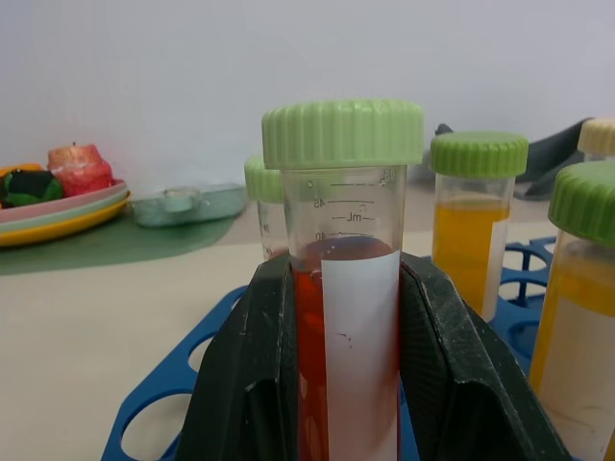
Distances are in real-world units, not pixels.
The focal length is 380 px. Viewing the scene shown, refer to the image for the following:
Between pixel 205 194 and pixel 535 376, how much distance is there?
1.309 ft

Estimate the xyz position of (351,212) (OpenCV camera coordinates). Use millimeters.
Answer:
(9, -4, 76)

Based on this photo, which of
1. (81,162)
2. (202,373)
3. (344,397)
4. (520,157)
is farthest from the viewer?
(81,162)

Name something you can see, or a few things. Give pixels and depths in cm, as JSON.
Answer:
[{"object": "red tube", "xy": [349, 288], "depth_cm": 7.6}]

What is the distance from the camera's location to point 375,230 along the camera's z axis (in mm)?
76

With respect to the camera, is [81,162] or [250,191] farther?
[81,162]

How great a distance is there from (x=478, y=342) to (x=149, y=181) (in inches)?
22.49

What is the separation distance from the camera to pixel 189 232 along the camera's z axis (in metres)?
0.43

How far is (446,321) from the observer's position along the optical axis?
6.5 centimetres

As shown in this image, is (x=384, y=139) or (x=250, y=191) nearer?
(x=384, y=139)

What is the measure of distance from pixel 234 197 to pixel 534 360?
41.3 cm

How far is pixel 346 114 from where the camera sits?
6.6 cm

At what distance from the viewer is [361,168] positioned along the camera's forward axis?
0.07m

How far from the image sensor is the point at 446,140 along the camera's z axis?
137 mm

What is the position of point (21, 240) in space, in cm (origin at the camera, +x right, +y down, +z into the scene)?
(-30.3, 0.8, 39.9)

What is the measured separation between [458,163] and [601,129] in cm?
7.0

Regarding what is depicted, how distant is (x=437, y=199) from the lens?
0.15m

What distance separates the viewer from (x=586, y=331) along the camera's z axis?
0.310 feet
